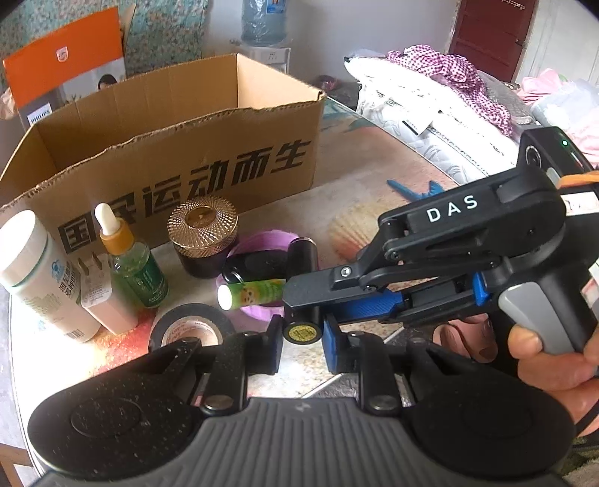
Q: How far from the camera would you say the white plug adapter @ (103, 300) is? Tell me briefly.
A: Seen from the camera, the white plug adapter @ (103, 300) lies at a depth of 6.2 inches.
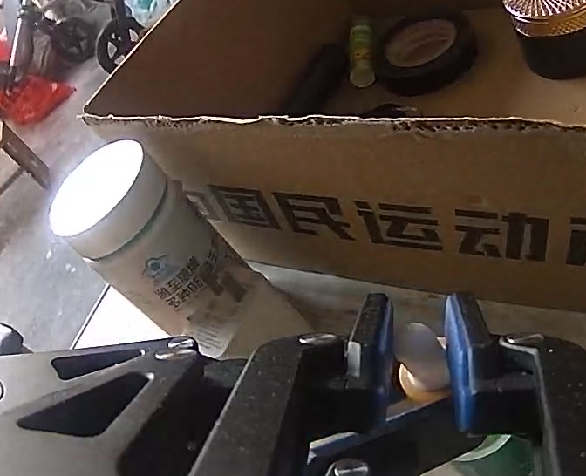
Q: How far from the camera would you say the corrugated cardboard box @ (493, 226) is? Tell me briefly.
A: Seen from the camera, the corrugated cardboard box @ (493, 226) lies at a depth of 8.6 inches.
